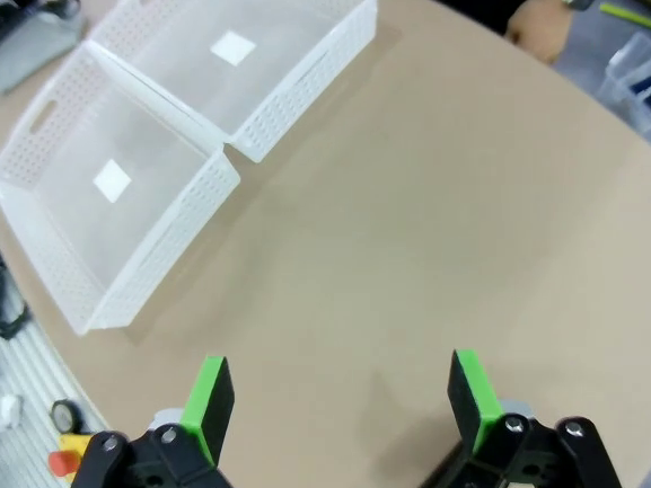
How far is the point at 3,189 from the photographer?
1.299 ft

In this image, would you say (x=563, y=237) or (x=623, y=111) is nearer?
(x=563, y=237)

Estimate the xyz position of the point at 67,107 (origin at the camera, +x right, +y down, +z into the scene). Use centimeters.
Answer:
(-33.2, -17.5, 43.4)

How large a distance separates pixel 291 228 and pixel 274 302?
7.0 centimetres

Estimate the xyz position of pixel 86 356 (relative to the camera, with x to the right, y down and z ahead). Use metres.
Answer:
(-0.266, 0.124, 0.391)

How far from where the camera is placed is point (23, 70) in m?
0.524

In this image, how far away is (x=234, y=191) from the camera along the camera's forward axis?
1.301ft

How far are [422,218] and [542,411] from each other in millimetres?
204

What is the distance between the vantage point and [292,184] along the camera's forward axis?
38.6 centimetres

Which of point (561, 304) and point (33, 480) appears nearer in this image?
point (561, 304)

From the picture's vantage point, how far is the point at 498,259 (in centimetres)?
33.6

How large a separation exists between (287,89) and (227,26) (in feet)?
0.642

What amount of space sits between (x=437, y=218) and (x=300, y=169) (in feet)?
0.445

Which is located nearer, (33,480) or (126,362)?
(126,362)

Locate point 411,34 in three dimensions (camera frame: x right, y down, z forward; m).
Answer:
(0.092, -0.228, 0.400)

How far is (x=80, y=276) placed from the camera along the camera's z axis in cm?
39.5

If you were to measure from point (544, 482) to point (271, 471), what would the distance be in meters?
0.304

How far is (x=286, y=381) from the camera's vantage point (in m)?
0.347

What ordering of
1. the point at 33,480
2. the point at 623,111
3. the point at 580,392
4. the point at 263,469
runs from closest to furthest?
the point at 580,392
the point at 263,469
the point at 33,480
the point at 623,111

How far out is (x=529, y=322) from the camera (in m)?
0.318

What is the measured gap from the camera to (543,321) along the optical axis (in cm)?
31.6

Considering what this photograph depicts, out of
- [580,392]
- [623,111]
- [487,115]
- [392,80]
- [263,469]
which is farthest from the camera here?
[623,111]

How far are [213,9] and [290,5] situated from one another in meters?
0.106
